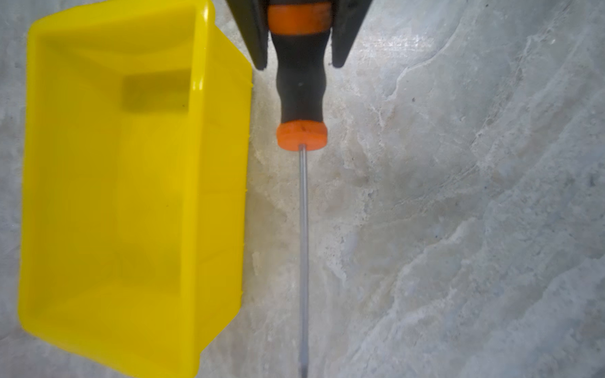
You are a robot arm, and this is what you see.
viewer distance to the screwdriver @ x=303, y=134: 9 cm
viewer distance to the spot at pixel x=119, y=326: 19 cm
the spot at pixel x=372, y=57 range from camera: 18 cm
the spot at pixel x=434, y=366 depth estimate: 18 cm
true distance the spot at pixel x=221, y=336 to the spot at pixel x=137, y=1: 27 cm
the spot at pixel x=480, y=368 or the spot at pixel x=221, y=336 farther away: The spot at pixel x=221, y=336
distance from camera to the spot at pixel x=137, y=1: 16 cm
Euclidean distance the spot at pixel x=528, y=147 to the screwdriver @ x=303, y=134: 17 cm
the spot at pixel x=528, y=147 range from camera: 16 cm
